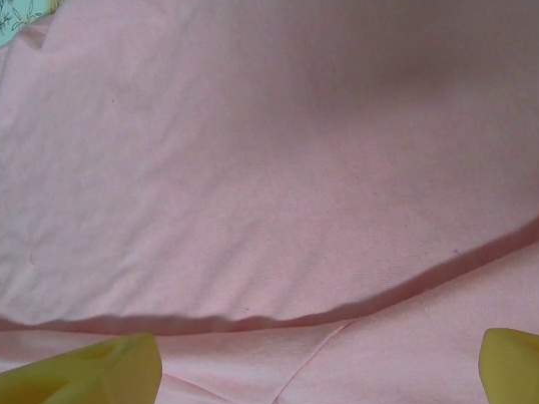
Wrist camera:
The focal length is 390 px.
Input: Relative to the gripper, where exactly is the pink cloth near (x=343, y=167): left/right, above/below, ahead/behind (centimetres)? Return JSON. Positive means right and down and forward.
Output: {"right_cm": 1.1, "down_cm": -1.5, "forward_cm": 8.3}
